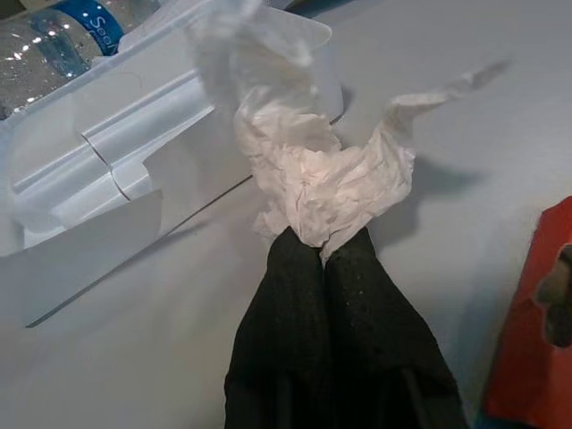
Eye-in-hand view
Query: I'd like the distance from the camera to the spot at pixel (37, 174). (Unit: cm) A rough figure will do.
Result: 14cm.
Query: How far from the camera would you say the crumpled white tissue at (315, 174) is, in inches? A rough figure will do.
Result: 4in.
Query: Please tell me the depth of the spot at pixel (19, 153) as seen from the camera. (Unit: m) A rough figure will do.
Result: 0.16m.
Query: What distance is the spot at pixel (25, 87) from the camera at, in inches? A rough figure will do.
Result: 9in.
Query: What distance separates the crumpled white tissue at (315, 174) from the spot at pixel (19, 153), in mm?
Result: 141mm.
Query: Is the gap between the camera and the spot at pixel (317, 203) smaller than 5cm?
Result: Nope.
